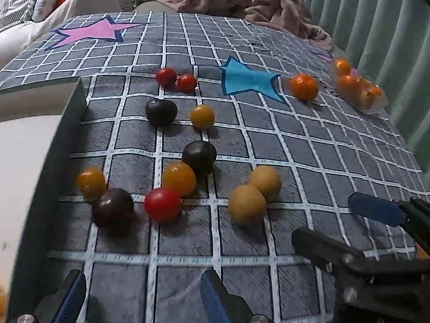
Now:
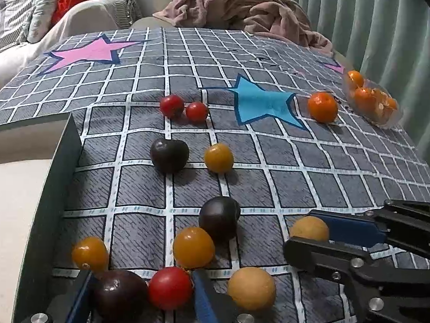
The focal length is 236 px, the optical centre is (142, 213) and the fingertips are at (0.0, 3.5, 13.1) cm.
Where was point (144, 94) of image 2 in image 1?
[143, 67]
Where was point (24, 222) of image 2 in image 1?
[37, 161]
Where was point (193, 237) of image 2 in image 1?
[179, 169]
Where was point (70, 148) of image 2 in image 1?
[78, 104]
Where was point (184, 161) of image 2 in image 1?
[173, 117]
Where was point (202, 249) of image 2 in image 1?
[185, 179]
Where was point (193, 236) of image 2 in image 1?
[179, 168]
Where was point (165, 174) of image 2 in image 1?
[156, 127]
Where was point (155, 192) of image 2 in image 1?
[147, 140]
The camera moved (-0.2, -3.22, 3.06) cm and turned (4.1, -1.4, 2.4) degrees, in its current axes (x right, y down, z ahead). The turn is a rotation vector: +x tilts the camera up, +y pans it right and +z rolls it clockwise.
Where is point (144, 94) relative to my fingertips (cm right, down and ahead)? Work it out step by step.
In image 1: (143, 67)
Lens distortion: too large to triangulate
Depth ≈ 22.2 cm
Right of the camera ≈ 0.2 cm
Down from the camera ≈ -12.4 cm
From the fingertips = (right, down, depth) - fingertips = (0.2, -12.4, 22.2) - (0.0, 3.5, 13.1) = (0.2, -15.9, 9.1) cm
Between the fingers? no
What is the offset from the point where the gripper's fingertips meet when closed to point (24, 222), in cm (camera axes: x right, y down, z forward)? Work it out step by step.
In image 1: (37, 161)
Lens distortion: too large to triangulate
Depth ≈ 14.9 cm
Right of the camera ≈ -8.2 cm
Down from the camera ≈ 0.6 cm
From the fingertips = (right, down, depth) - fingertips = (-8.2, 0.6, 14.9) - (0.0, 3.5, 13.1) = (-8.2, -2.9, 1.8) cm
Between the fingers? no
